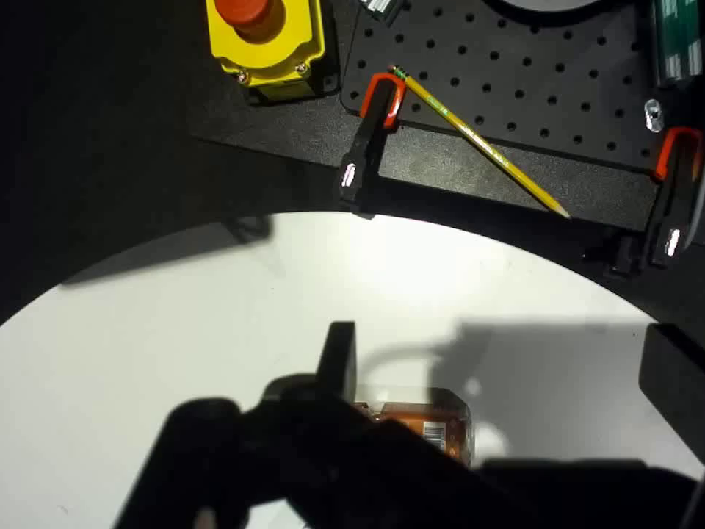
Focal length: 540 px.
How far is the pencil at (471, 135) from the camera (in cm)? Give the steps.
True size: about 17.6 cm
Opposite edges: (391, 67), (567, 217)
Apparent size = sqrt((567 - 391)^2 + (217 - 67)^2) = 231 px
Distance from the camera = focal length * true size / apparent size = 540 * 17.6 / 231 = 41.1 cm
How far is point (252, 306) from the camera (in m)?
0.491
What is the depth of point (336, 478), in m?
0.097
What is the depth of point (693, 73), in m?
0.358
